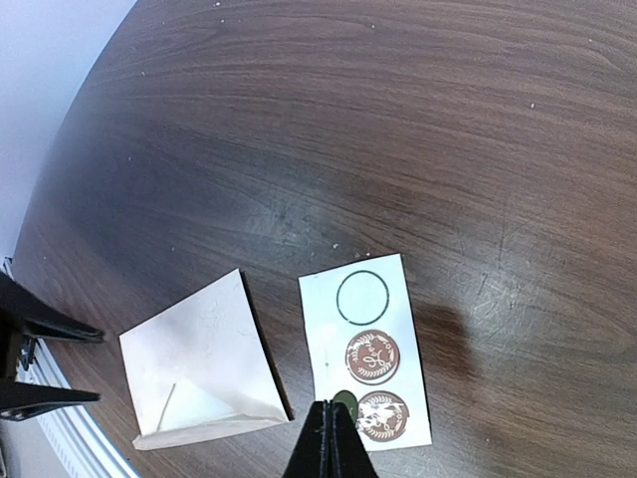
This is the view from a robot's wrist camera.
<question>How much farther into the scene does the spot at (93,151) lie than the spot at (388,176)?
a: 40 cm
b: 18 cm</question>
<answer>b</answer>
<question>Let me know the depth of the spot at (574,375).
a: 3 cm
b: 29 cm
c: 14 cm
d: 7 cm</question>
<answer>c</answer>
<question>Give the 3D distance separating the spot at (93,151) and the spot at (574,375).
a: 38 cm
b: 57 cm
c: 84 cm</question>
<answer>b</answer>
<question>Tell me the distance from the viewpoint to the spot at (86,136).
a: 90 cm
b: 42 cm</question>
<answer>b</answer>
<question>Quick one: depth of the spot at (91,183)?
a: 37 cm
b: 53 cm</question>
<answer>a</answer>
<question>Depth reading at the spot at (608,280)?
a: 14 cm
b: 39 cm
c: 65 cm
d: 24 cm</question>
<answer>a</answer>
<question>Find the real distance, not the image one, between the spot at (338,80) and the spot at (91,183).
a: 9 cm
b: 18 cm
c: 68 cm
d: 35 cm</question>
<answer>d</answer>
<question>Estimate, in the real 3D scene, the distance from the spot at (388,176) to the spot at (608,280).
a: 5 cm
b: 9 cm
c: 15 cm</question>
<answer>c</answer>
